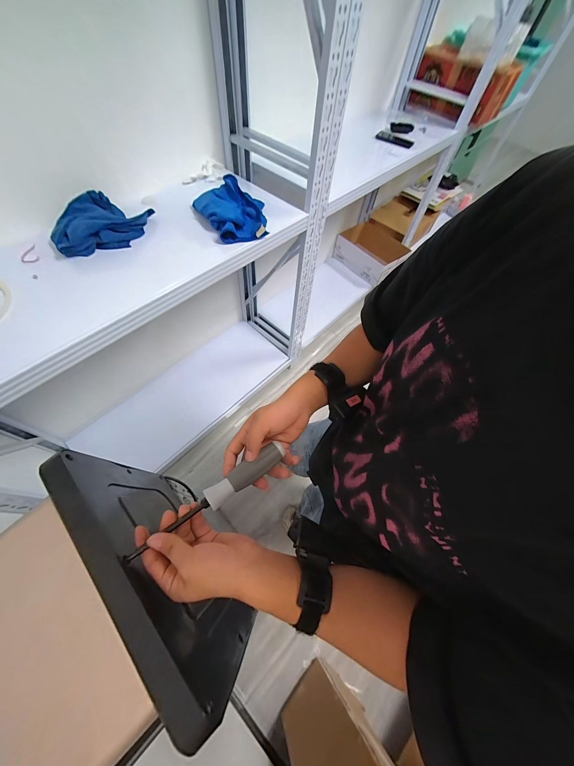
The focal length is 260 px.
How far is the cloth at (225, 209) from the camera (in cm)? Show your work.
Edges: (213, 188), (257, 239)
Actual size ~ 19.2 cm
Apparent size = sqrt((257 - 213)**2 + (239 - 188)**2) = 67 px
Distance from the camera = focal length * actual size / apparent size = 260 * 19.2 / 67 = 74.5 cm
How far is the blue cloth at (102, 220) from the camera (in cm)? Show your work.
Edges: (55, 224), (147, 224)
Actual size ~ 23.8 cm
Apparent size = 147 - 55 = 92 px
Distance from the camera = focal length * actual size / apparent size = 260 * 23.8 / 92 = 67.3 cm
